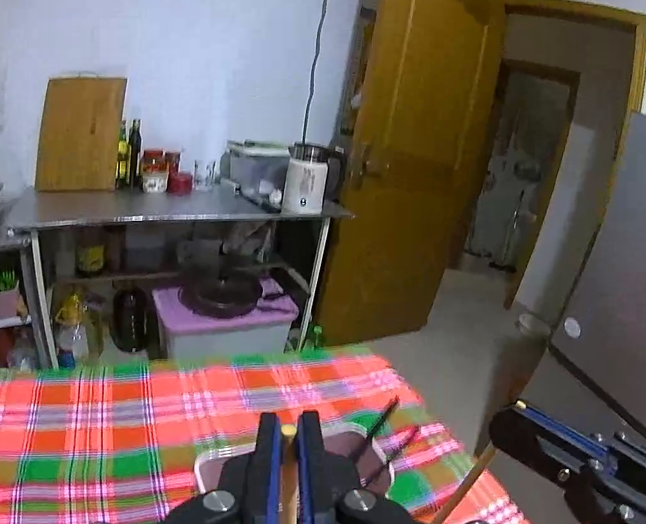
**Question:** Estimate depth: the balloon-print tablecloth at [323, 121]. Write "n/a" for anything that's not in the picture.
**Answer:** n/a

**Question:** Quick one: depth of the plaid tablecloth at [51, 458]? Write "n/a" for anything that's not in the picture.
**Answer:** 32.3 cm

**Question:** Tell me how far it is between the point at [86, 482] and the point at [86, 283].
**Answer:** 127.7 cm

